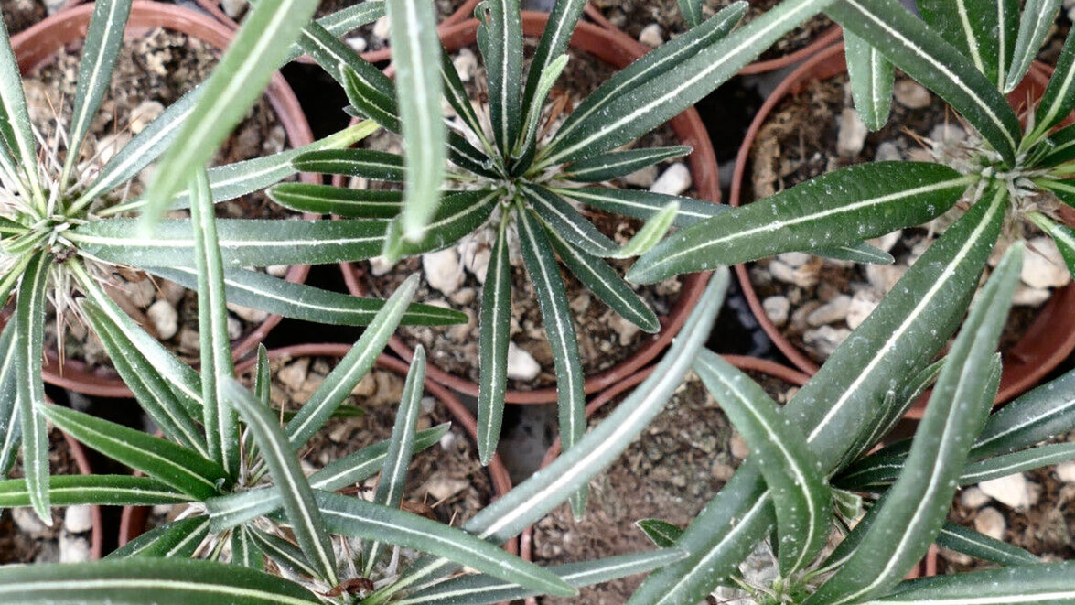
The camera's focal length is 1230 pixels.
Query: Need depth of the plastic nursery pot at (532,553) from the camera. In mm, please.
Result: 288 millimeters
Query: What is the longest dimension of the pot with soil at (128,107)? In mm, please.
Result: 94 millimeters
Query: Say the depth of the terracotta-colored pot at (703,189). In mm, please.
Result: 287 millimeters
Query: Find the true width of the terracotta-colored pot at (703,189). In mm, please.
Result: 86 millimeters
